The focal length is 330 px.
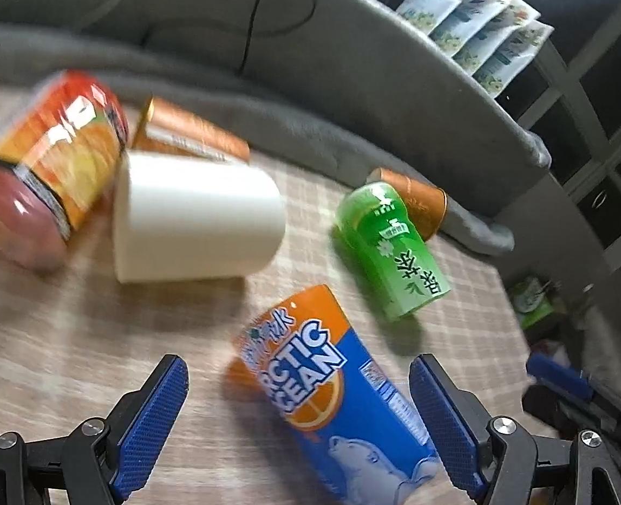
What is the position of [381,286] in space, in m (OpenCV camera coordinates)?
(0.059, 0.028, 0.271)

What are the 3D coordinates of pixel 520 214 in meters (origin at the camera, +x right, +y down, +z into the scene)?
(0.386, -0.074, 0.523)

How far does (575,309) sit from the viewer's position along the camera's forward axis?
0.854m

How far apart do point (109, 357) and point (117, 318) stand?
0.024m

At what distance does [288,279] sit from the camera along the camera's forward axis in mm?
249

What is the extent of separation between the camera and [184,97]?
27.4 centimetres

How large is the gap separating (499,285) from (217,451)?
478 mm

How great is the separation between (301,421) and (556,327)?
3.018 feet

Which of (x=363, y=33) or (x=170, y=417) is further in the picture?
(x=363, y=33)

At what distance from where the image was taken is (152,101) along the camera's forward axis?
18.3 cm

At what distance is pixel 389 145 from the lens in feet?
1.316

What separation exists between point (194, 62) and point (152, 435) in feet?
1.072

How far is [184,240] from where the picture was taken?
15.5 centimetres

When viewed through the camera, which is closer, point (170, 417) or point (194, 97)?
point (170, 417)

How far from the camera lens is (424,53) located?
306 millimetres

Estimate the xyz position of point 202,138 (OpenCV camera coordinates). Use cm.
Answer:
(-7.1, -7.6, 20.4)

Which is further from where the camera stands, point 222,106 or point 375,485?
point 222,106

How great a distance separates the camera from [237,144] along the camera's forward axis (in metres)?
0.228

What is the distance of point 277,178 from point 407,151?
19.4cm

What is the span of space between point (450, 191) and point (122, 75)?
0.456m

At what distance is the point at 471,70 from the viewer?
0.472m

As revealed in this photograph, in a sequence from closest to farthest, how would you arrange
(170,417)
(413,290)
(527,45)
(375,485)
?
(170,417) → (375,485) → (413,290) → (527,45)

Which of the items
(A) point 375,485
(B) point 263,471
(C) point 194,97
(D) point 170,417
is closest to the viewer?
(D) point 170,417
